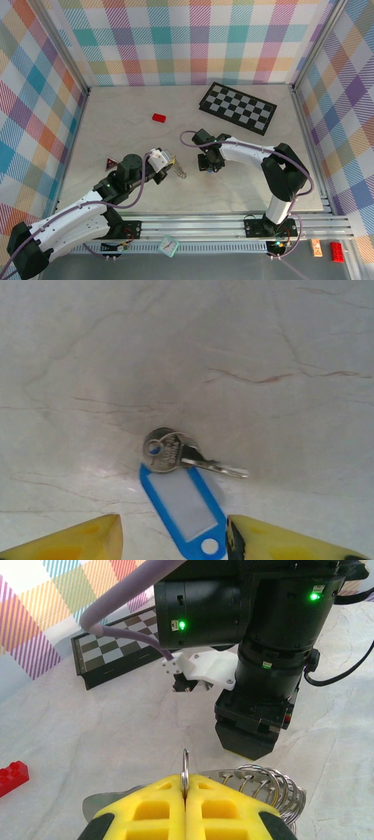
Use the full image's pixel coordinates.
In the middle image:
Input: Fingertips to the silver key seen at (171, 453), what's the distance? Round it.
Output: 3 centimeters
